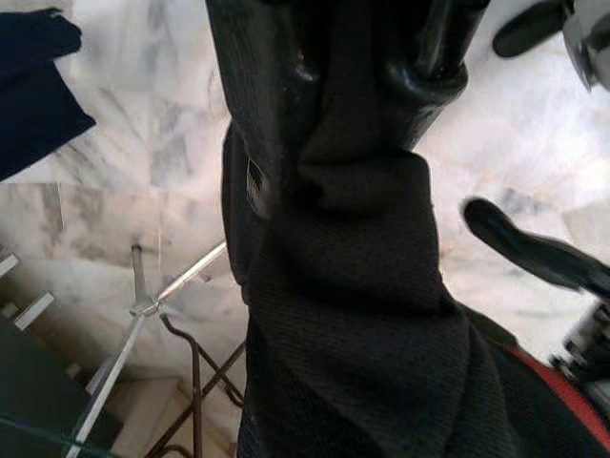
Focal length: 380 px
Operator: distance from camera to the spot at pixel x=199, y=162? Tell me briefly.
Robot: Roughly 98.9 cm from the viewpoint.
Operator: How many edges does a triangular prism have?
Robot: Nine edges
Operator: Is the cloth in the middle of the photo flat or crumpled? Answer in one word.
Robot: Crumpled
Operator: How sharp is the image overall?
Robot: Somewhat soft and grainy
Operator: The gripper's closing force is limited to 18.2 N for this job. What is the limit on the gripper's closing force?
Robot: The gripper's closing force is limited to 18.2 N.
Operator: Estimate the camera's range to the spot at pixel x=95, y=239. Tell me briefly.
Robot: Looks like 122.0 cm.
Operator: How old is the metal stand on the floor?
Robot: The photo can't show how old the stand is.
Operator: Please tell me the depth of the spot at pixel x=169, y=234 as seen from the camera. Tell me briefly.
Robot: Estimated at 114.7 cm.
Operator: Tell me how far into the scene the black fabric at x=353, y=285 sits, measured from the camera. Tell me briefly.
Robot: Maybe 5.8 cm.
